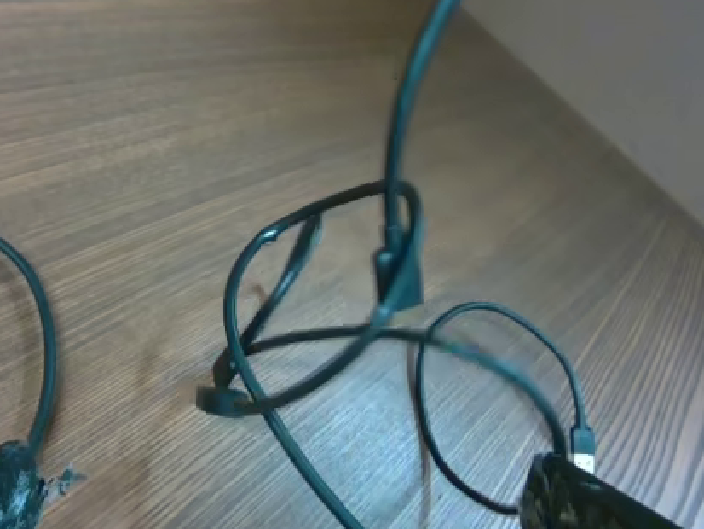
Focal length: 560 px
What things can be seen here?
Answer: There are dark cables, some connectors, a wood-grain surface, a plain pale surface and dark shapes at the bottom corners.
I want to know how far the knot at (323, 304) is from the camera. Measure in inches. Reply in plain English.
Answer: The camera depth at the knot at (323, 304) is 15.1 inches.
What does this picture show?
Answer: It shows a close view of tangled dark cables over a wood-grain surface.
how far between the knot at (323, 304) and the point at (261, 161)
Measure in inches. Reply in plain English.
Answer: The 3D distance between the knot at (323, 304) and the point at (261, 161) comes to 5.3 inches.
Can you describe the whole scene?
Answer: Dark cables are looped and crossed over each other in front of a brownish wood-grain surface. Dark, rough-looking shapes show at the lower left and lower right edges, probably the gripper's fingers. A plain pale surface fills the upper right corner.
